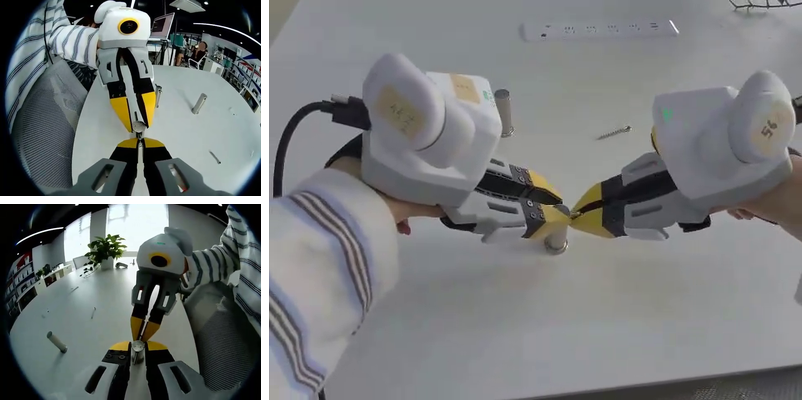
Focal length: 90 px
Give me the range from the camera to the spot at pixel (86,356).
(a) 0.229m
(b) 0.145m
(b) 0.145m
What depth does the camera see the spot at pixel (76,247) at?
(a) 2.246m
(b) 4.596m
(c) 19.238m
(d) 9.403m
(a) 2.246m
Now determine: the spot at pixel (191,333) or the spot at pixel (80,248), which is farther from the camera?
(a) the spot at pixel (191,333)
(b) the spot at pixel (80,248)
(b) the spot at pixel (80,248)
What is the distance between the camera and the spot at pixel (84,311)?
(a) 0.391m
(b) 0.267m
(b) 0.267m
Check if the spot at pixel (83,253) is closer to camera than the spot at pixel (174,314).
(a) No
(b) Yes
(a) No
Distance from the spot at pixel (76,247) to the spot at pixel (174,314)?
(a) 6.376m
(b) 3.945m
(b) 3.945m
